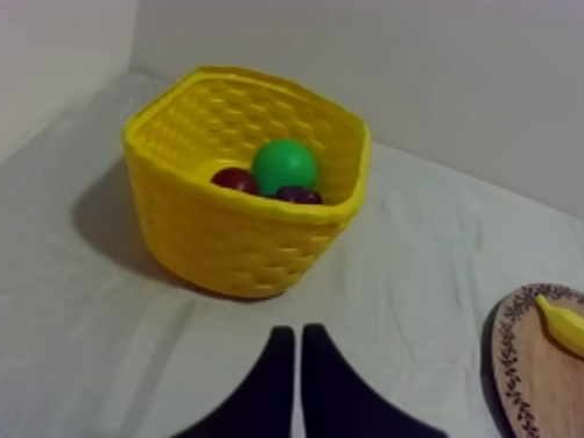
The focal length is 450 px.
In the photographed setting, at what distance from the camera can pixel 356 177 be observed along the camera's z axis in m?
0.352

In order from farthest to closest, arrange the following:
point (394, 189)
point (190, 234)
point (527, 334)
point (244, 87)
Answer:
point (394, 189)
point (244, 87)
point (527, 334)
point (190, 234)

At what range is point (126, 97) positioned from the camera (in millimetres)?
610

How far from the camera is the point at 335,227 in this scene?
31.0 centimetres

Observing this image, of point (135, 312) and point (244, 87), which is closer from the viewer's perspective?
point (135, 312)

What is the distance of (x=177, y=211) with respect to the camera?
0.984 feet

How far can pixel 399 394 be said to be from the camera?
32.0 centimetres

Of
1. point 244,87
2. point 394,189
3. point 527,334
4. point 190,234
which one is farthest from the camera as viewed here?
point 394,189

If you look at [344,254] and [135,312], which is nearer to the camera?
[135,312]

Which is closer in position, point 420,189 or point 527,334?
point 527,334

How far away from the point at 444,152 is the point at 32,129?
0.583 meters

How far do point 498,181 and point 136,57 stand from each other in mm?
621

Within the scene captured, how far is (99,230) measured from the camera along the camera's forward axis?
1.260ft

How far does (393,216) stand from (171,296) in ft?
0.921

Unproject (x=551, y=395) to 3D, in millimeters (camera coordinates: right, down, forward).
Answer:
(235, 159, 334)

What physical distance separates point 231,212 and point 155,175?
57 millimetres

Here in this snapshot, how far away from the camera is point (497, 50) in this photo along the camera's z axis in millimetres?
567

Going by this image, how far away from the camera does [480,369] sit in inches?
13.85

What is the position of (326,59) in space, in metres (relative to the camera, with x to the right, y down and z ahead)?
(0.052, -0.234, 0.633)

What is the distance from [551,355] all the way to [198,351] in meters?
0.331

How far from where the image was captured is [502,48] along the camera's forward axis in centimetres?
56.3

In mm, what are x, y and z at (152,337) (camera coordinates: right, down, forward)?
(-102, 87, 311)

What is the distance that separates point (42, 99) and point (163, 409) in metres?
0.415
